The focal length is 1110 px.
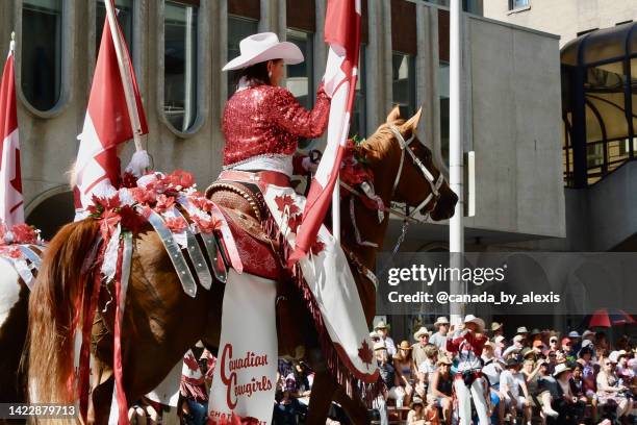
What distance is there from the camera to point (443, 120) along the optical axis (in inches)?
1206

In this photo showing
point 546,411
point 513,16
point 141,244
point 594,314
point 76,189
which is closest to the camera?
point 141,244

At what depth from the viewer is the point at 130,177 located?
7.50 m

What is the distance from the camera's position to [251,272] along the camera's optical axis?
7.25 metres

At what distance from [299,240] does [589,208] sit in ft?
99.9

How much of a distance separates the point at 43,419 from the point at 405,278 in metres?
14.4

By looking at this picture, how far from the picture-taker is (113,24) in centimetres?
891

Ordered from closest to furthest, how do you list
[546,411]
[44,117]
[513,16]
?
[546,411]
[44,117]
[513,16]

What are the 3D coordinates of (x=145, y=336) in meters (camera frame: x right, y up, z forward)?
(-1.06, -0.76, 6.77)

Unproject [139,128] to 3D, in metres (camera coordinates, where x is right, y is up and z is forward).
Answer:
(-1.39, 0.65, 8.60)

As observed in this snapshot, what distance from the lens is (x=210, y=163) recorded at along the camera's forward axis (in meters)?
24.9

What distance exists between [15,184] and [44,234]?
14.8 metres

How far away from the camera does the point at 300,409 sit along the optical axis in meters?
15.3

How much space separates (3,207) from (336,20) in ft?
13.0

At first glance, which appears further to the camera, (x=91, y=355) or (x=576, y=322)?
(x=576, y=322)

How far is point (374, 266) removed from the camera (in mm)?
8672

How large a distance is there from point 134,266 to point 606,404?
565 inches

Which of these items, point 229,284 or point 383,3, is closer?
point 229,284

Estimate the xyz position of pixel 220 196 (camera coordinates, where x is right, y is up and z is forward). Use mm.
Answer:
(-684, 112, 7695)

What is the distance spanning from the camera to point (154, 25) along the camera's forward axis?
23734 millimetres

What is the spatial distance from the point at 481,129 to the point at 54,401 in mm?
26180

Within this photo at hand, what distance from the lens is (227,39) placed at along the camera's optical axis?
25.3 metres

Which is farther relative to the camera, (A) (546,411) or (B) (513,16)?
(B) (513,16)
